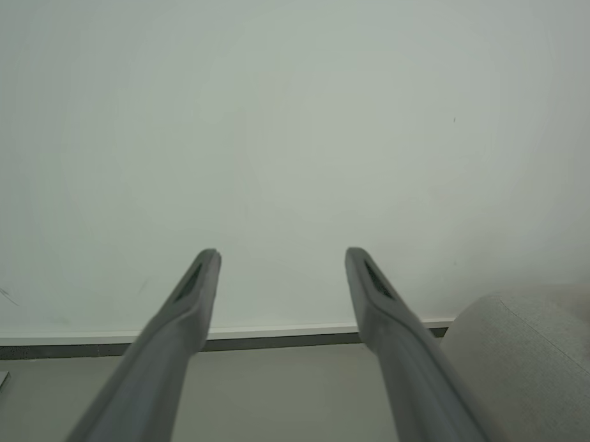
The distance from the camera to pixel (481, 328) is 22.3 in.
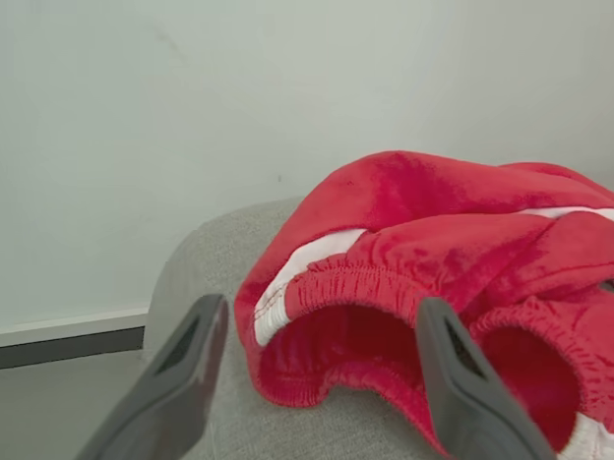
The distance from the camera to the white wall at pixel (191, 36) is 21.4 in.
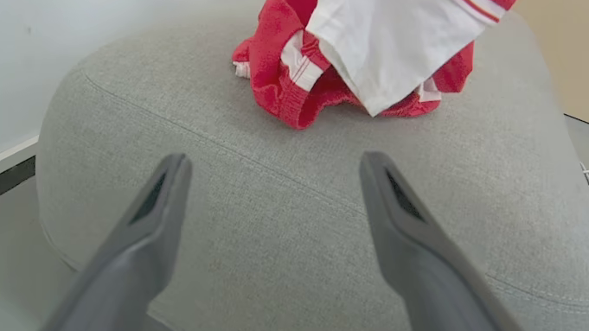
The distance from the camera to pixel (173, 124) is 14.4 in.
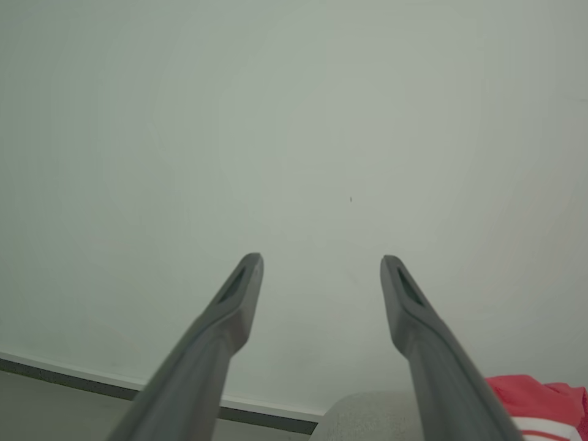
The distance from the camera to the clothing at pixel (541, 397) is 8.3 in.
